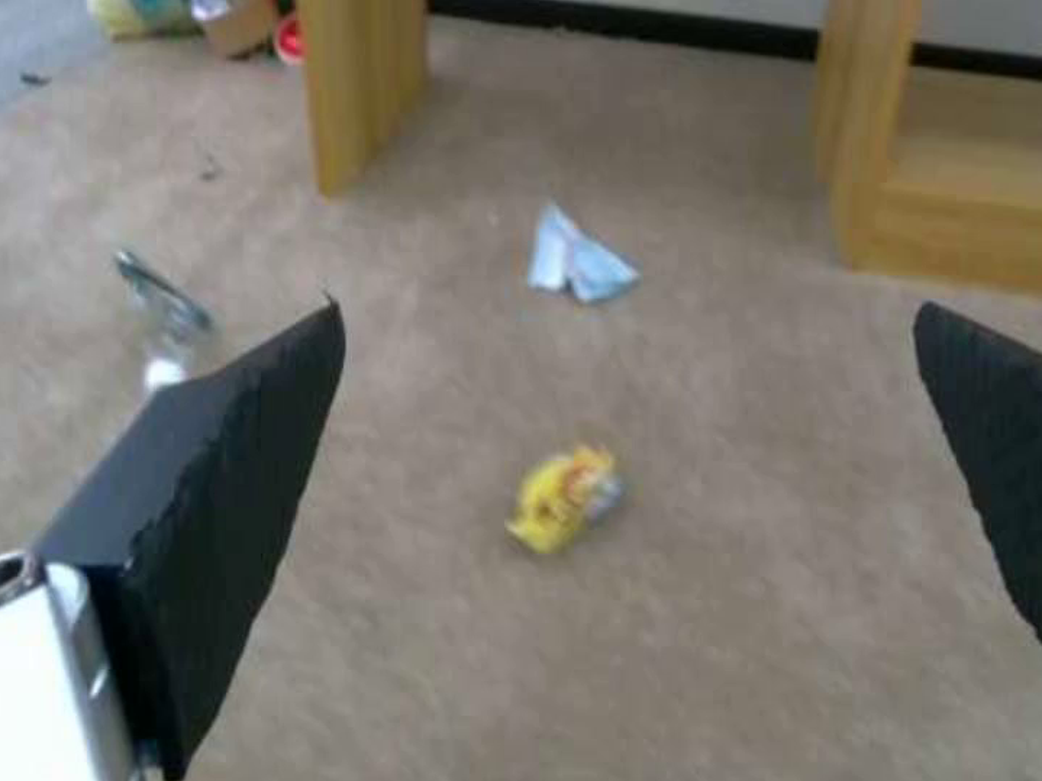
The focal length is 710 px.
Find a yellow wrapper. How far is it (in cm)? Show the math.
Pixel: (565, 499)
Endpoints: (518, 540), (607, 451)
Apparent span = sqrt((607 - 518)^2 + (540 - 451)^2) = 126 px
Real span: about 10.6 cm
Distance from the camera = focal length * real span / apparent span = 710 * 10.6 / 126 = 59.7 cm
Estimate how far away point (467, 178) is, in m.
0.99
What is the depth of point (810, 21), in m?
1.37
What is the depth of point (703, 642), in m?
0.51
